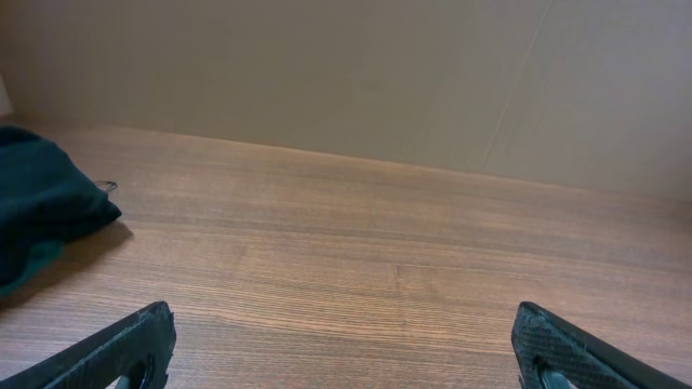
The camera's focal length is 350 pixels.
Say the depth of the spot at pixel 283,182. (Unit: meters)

0.51 m

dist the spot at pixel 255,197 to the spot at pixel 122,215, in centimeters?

15 cm

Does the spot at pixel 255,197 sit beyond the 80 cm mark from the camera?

no

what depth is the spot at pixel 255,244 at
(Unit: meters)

0.38 m

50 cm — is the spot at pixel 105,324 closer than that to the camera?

yes

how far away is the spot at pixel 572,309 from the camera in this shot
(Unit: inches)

14 in

